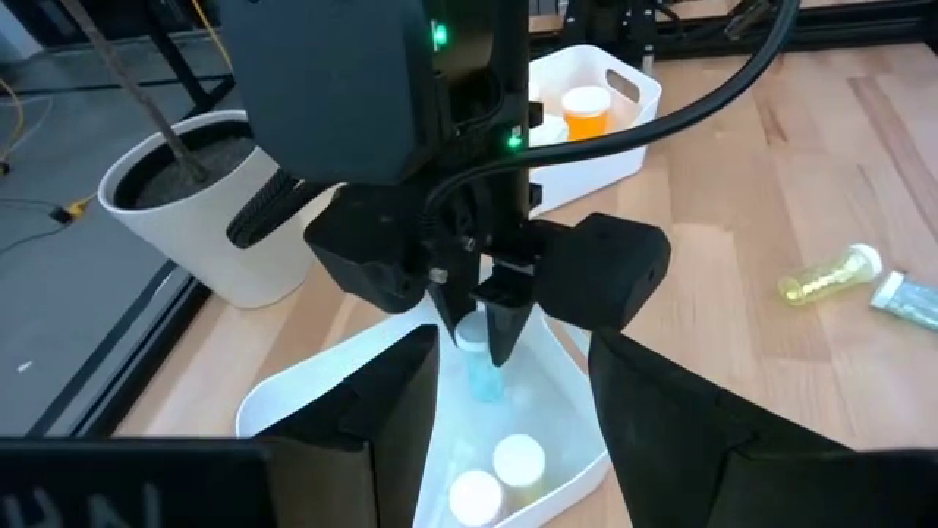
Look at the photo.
Would denying that the bottle @ column 818, row 280 is to the right of the round white cap @ column 474, row 490 be a mistake?
Answer: Yes
If you cut out the round white cap @ column 474, row 490 and the bottle @ column 818, row 280 and pasted them in a row reversing their left-to-right order, which would be leftmost, the round white cap @ column 474, row 490 or the bottle @ column 818, row 280?
Answer: The bottle
